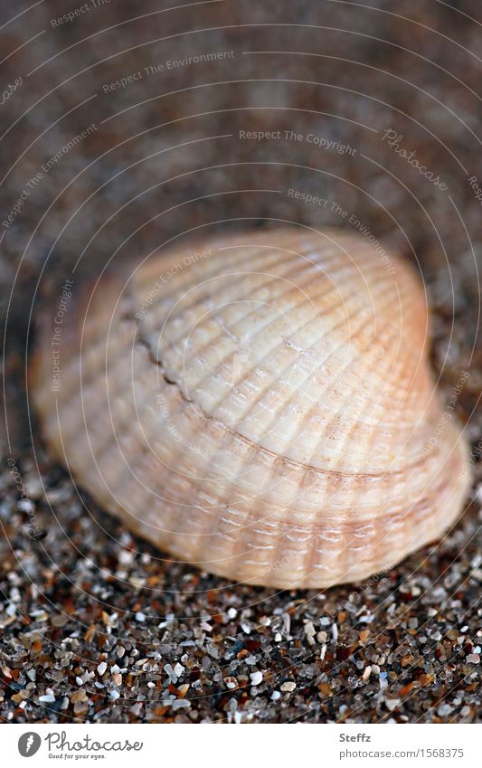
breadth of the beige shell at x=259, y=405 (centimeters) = 3.3
